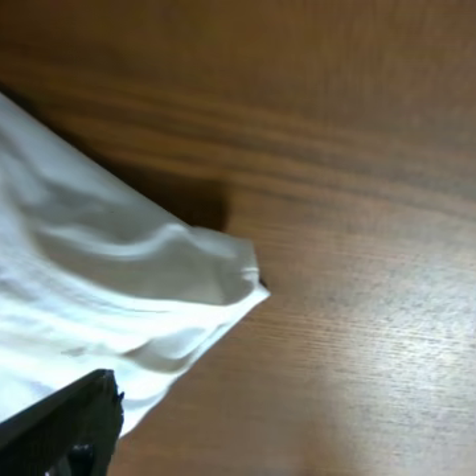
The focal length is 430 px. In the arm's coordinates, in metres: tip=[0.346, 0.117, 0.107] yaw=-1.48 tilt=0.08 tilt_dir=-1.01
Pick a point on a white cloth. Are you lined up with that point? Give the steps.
White cloth: pixel (53, 282)
Spot straight below the gripper: (284, 218)
Gap right in the image ≈ -0.106 m
Gap up in the image ≈ -0.025 m
Image right, in the arm's axes = (cos(yaw), sin(yaw)) = (cos(-1.48), sin(-1.48)) = (0.091, -0.996)
Image up, in the arm's axes = (-sin(yaw), cos(yaw)) = (0.996, 0.091)
Move = gap right * image right + gap up * image up = -0.106 * (0.091, -0.996) + (-0.025) * (0.996, 0.091) = (-0.035, 0.103) m
New position = tip + move = (0.346, 0.117) + (-0.035, 0.103) = (0.311, 0.220) m
Distance to move = sqrt((-0.035)^2 + 0.103^2) = 0.109 m
Lined up (within 0.02 m)? 0.109 >= 0.02, so no
